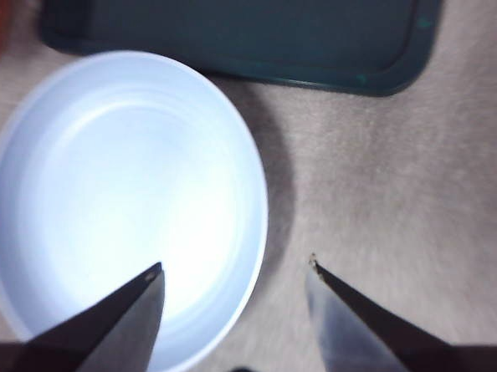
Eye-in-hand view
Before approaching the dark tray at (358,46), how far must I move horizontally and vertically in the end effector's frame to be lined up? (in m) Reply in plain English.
It's 0.068 meters right and 0.075 meters up.
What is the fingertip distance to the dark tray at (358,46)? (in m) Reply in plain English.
Something like 0.161 meters.
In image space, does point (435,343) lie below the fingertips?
Yes.
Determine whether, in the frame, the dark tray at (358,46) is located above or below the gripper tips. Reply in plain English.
The dark tray at (358,46) appears above the gripper tips in the frame.
